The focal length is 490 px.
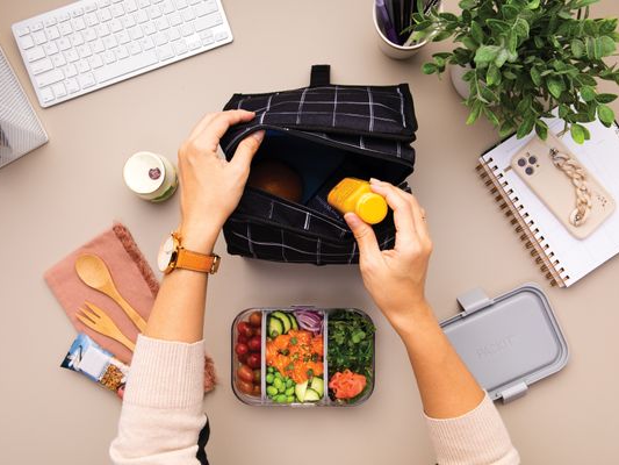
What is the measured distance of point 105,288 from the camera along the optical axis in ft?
3.00

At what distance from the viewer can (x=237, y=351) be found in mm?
873

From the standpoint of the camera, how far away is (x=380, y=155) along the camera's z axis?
72 centimetres

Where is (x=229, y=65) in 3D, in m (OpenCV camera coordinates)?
(-0.15, -0.31, 0.92)

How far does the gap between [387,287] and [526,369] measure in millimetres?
393

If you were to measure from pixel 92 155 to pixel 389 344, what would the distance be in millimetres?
651

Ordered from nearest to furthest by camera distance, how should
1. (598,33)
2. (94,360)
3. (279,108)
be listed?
(598,33) → (279,108) → (94,360)

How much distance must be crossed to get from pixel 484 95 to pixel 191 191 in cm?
45

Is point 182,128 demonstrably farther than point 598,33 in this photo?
Yes

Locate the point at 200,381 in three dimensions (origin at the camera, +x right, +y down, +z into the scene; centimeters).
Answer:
(-15, 21, 71)

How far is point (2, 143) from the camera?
887 millimetres

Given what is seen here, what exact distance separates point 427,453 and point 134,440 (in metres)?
0.52

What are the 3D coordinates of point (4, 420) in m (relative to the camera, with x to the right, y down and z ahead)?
(-0.56, 0.35, 0.93)

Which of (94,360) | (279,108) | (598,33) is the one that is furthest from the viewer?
(94,360)

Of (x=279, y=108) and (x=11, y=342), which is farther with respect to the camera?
(x=11, y=342)

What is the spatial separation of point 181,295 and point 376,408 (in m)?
0.42

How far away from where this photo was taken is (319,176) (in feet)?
2.68

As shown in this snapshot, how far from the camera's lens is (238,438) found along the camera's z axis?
90 centimetres

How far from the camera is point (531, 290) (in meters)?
0.88

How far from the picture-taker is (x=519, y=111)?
72 centimetres

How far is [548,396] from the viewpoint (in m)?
0.89

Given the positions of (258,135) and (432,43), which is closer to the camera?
(258,135)

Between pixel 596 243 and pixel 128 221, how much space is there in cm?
85
